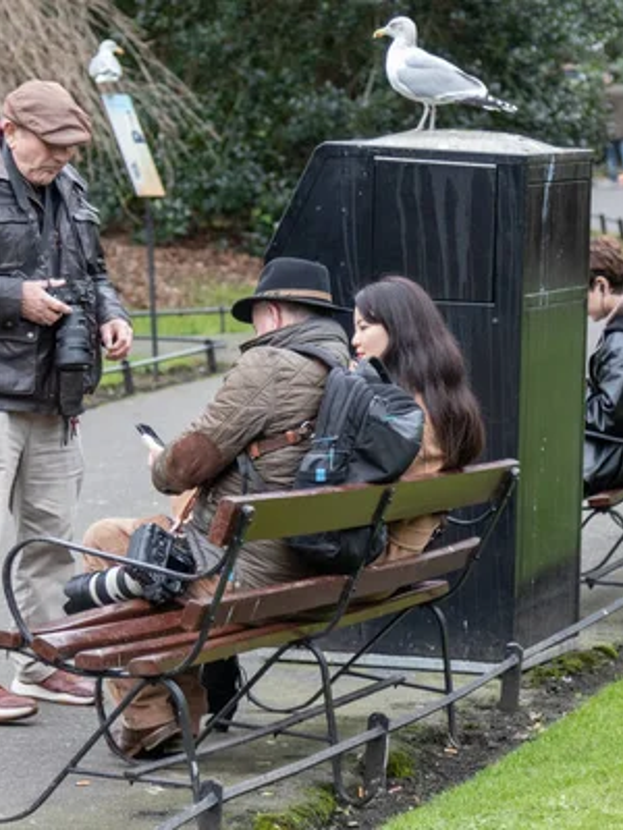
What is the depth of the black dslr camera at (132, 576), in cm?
598.8
